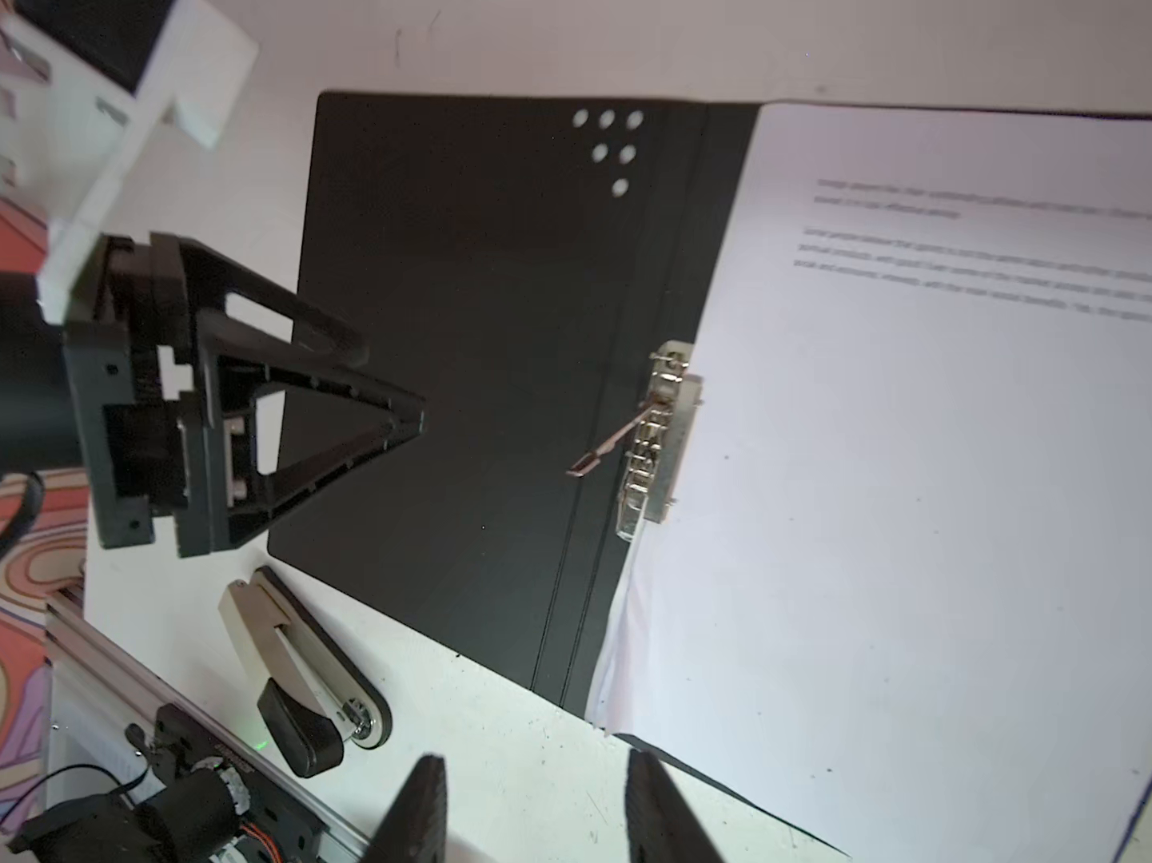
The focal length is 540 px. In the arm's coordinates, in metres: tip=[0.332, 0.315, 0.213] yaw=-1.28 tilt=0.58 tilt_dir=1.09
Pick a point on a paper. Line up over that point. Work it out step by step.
Paper: pixel (1002, 451)
Spot straight below the gripper: (690, 551)
Gap right in the picture ≈ 0.124 m
Gap up in the picture ≈ 0.051 m
Picture right, in the arm's axes = (cos(yaw), sin(yaw)) = (cos(-1.28), sin(-1.28)) = (0.287, -0.958)
Picture up, in the arm's axes = (-sin(yaw), cos(yaw)) = (0.958, 0.287)
Move = gap right × picture right + gap up × picture up = 0.124 × (0.287, -0.958) + 0.051 × (0.958, 0.287) = (0.084, -0.104) m
Target = tip + move = (0.332, 0.315) + (0.084, -0.104) = (0.416, 0.211) m
Distance to move = √(0.084² + (-0.104)²) = 0.134 m
Lined up already (within 0.02 m)? 0.134 ≥ 0.02, so no
